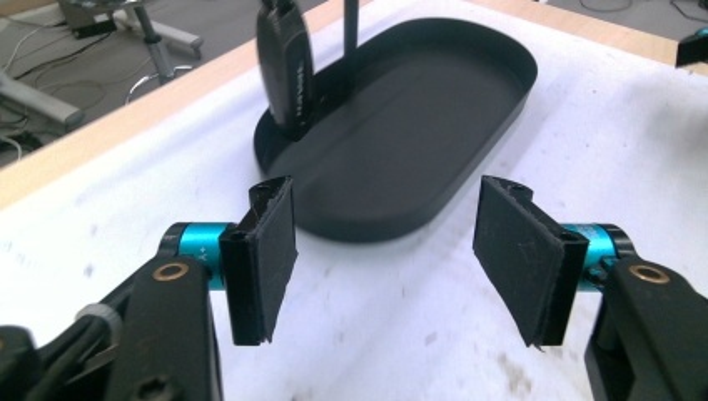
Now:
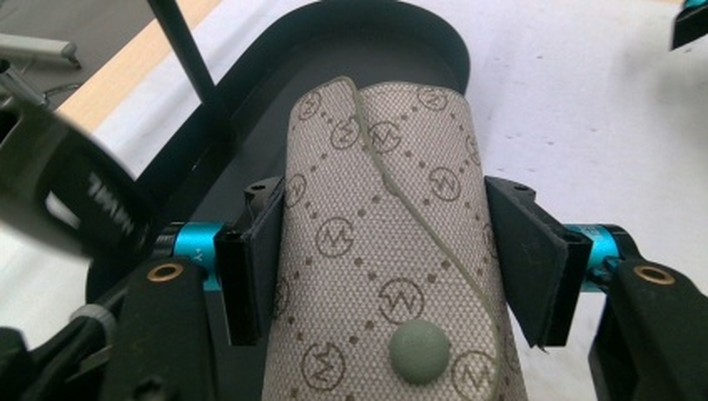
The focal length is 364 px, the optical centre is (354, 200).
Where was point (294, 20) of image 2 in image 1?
[412, 26]
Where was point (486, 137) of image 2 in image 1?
[537, 131]
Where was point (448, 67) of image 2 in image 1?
[518, 81]
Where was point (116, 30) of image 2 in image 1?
[236, 36]
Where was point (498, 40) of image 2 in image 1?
[563, 75]
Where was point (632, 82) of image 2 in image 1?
[666, 122]
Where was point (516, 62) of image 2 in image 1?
[574, 91]
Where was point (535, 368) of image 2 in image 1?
hidden
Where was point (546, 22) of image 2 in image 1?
[606, 71]
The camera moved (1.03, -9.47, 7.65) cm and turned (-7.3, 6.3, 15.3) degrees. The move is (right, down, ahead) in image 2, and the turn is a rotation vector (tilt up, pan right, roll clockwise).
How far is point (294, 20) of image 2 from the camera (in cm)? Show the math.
In image 1: (412, 26)
Lens distortion: small
Corrected for the turn = (412, 26) rotated by (7.3, -6.3, -15.3) degrees = (317, -38)
Disparity in y = -38 - 20 = -58 px
Pixels from centre = -38 - 200 = -238 px
Depth = (focal length × move down - pixels from centre × move ahead) / disparity = (364 × (-9.47) - (-238) × 7.65) / (-58) = (-3447.08 - (-1820.7)) / (-58) = -1626.38 / (-58) = 28.0 cm
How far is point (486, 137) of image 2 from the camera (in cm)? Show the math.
In image 1: (537, 131)
Lens distortion: small
Corrected for the turn = (537, 131) rotated by (7.3, -6.3, -15.3) degrees = (466, 45)
Disparity in y = 45 - 137 = -92 px
Pixels from centre = 45 - 200 = -155 px
Depth = (focal length × move down - pixels from centre × move ahead) / disparity = (364 × (-9.47) - (-155) × 7.65) / (-92) = (-3447.08 - (-1185.75)) / (-92) = -2261.33 / (-92) = 24.6 cm
